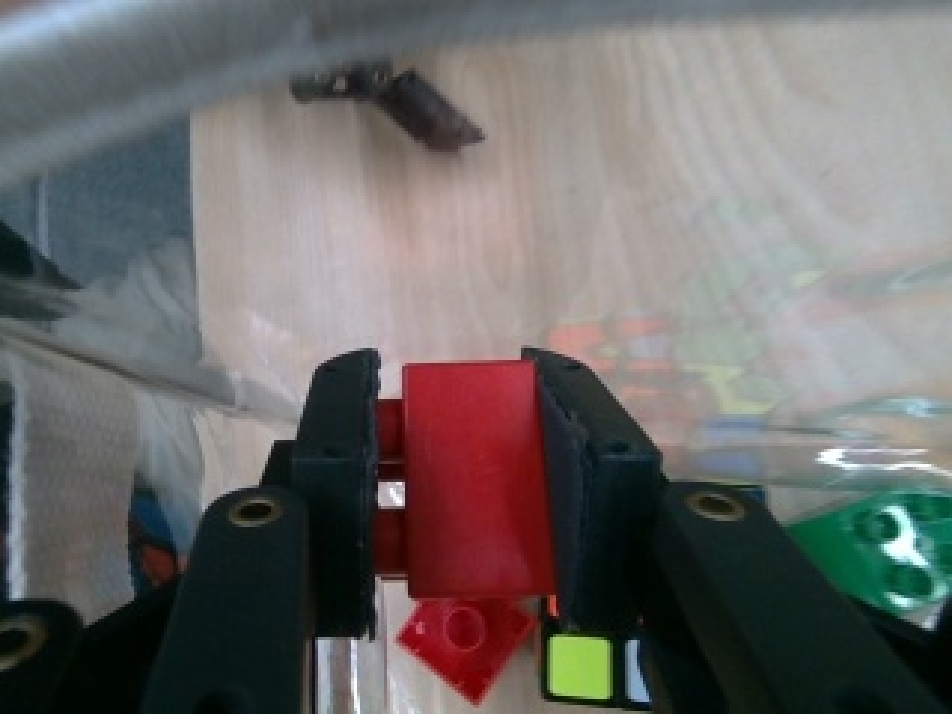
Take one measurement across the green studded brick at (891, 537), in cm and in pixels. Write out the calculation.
Physical span ≈ 3.1 cm
Edges: (877, 496), (915, 608)
Span in pixels = √((915 - 877)² + (608 - 496)²) = 118 px
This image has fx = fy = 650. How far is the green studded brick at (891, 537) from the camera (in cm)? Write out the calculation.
Depth = focal length · physical span / span in pixels = 650 · 3.1 / 118 = 17.1 cm
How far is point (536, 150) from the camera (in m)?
0.259
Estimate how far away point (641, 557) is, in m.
0.076
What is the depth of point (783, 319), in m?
0.224
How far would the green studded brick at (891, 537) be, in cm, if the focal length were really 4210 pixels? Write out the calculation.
Depth = focal length · physical span / span in pixels = 4210 · 3.1 / 118 = 110.6 cm
